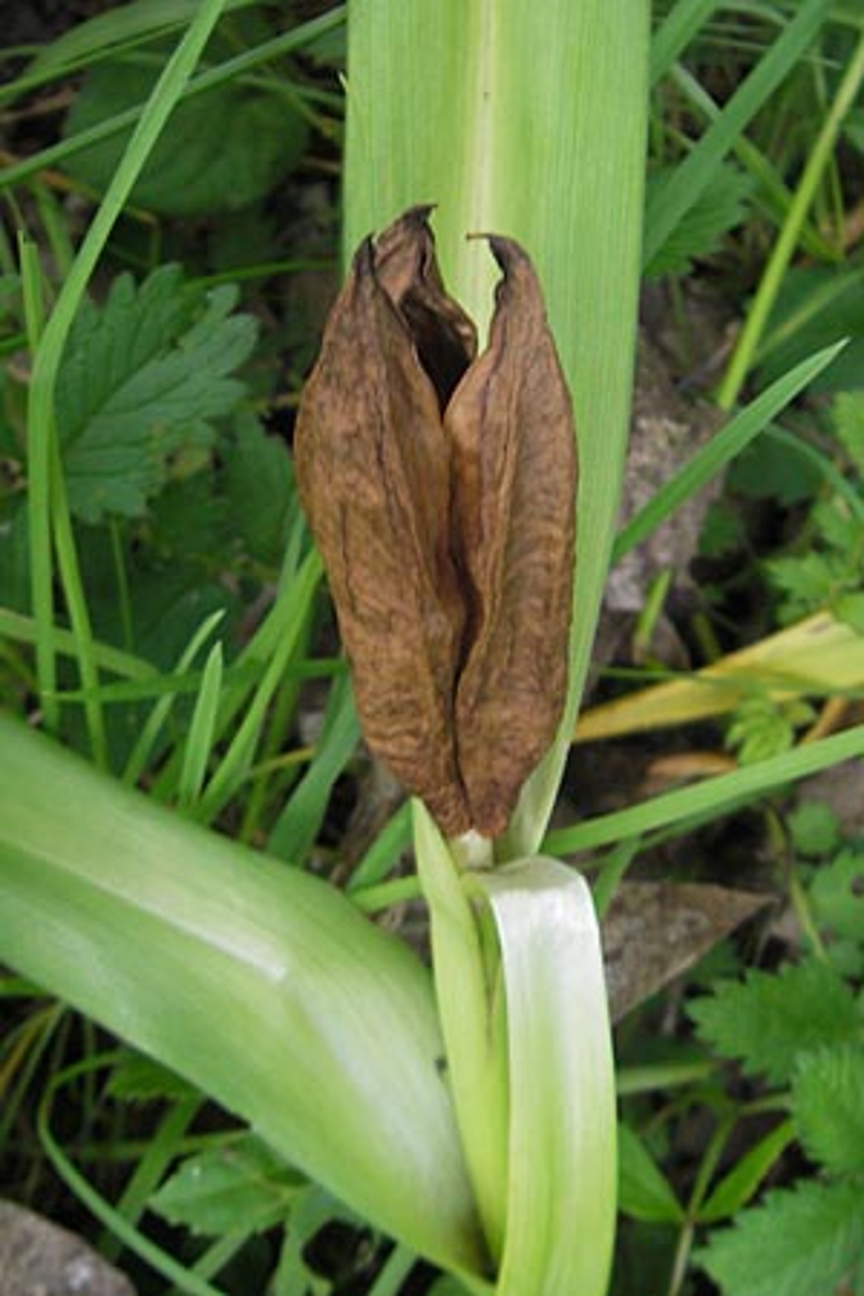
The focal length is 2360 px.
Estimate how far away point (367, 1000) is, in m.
0.209
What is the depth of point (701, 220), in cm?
25.2
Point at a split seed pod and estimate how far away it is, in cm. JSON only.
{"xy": [444, 519], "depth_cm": 18.6}
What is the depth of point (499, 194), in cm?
21.0
